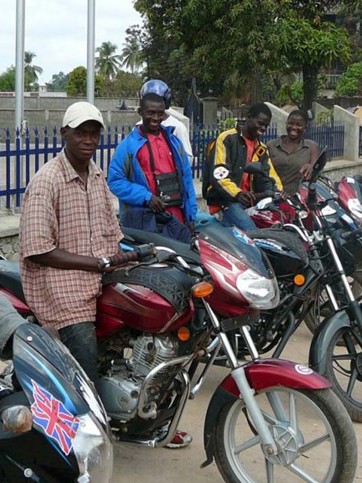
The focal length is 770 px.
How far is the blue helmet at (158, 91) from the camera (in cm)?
513.3
